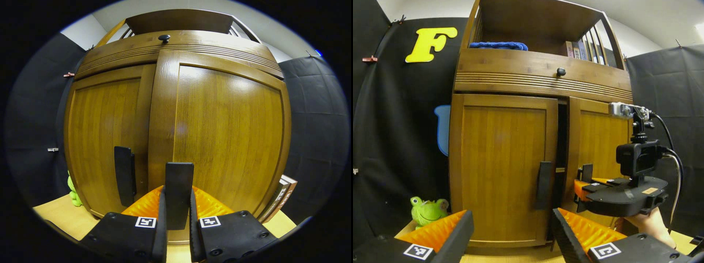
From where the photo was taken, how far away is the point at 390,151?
662 millimetres

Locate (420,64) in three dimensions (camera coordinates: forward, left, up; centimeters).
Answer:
(73.7, 60.3, 44.3)

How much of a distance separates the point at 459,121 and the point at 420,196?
0.697 metres

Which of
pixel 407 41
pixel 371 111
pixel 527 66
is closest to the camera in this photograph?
pixel 527 66

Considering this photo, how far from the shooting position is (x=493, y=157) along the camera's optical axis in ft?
1.361

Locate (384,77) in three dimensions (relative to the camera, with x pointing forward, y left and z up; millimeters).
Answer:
(639, 801, 359)

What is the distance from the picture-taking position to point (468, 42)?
44.7 cm

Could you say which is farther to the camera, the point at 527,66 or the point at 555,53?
the point at 555,53

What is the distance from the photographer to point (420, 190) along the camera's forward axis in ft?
2.386

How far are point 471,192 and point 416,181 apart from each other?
56.9cm

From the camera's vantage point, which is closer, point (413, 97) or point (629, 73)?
point (413, 97)

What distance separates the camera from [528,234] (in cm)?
43.6

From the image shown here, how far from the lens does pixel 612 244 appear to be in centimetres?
6.7

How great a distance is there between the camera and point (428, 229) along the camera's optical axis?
3.45 inches

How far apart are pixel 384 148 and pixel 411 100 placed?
1.093 ft

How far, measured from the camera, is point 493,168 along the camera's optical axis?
0.414 m

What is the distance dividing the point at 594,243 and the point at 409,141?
0.922 metres

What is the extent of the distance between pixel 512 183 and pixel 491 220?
0.146 m

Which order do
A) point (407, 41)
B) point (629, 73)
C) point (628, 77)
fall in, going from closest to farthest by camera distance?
point (628, 77) < point (407, 41) < point (629, 73)

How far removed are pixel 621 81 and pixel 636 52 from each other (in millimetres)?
1747

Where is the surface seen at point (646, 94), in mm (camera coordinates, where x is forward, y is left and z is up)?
(1053, -942, 325)

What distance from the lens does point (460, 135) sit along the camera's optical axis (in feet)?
1.278
